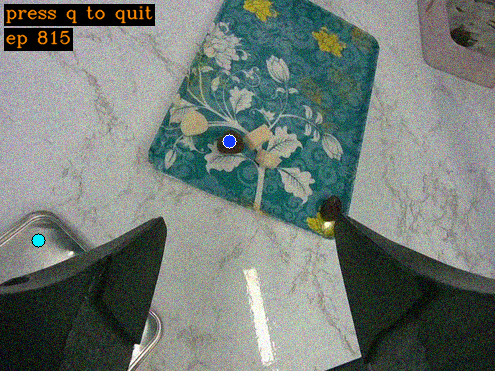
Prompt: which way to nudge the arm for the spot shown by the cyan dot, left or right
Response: left

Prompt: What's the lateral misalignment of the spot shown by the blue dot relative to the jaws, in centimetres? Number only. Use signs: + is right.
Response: -2.5

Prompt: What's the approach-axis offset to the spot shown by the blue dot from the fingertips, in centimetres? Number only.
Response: 19.8

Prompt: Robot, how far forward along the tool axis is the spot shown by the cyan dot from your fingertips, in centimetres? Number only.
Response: 7.1

